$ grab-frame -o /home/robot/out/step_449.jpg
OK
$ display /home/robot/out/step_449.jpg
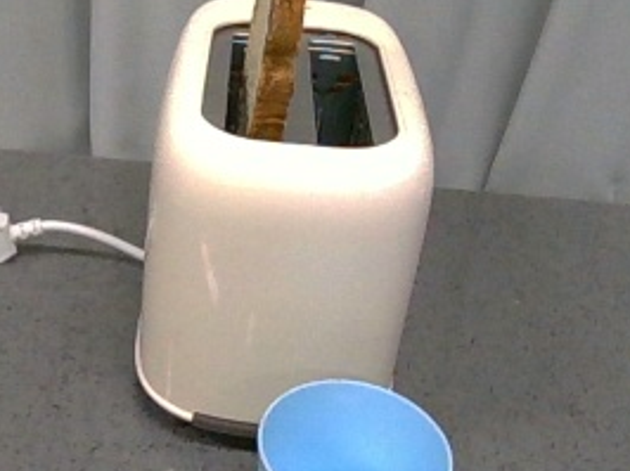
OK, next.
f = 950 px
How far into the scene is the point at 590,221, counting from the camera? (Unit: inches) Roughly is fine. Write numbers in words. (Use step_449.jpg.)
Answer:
Thirty inches
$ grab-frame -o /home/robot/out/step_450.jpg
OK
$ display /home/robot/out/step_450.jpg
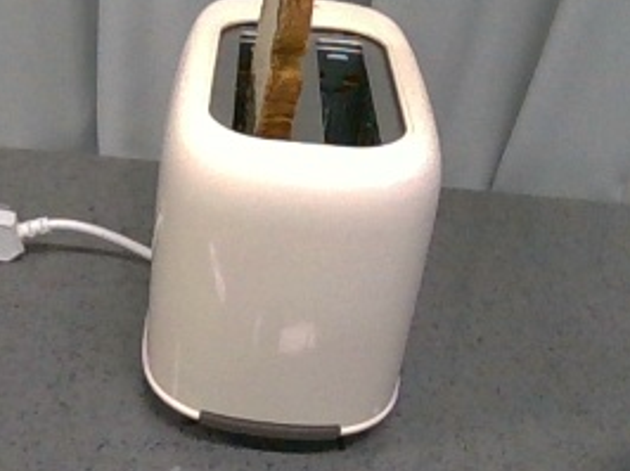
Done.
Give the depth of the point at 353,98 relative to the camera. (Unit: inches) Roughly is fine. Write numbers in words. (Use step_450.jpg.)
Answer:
Twenty-two inches
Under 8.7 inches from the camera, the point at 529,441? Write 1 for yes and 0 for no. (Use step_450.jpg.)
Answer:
0
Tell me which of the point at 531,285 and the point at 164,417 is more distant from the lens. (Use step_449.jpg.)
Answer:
The point at 531,285
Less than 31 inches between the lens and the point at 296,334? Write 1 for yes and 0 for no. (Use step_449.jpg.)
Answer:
1
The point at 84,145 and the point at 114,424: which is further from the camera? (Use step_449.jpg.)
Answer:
The point at 84,145
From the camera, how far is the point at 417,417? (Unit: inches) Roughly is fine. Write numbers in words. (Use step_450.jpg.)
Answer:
Twenty-one inches
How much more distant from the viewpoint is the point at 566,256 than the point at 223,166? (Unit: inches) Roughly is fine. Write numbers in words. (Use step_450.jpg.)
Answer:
Eleven inches
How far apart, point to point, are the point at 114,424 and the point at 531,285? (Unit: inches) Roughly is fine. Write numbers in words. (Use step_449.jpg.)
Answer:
Twelve inches
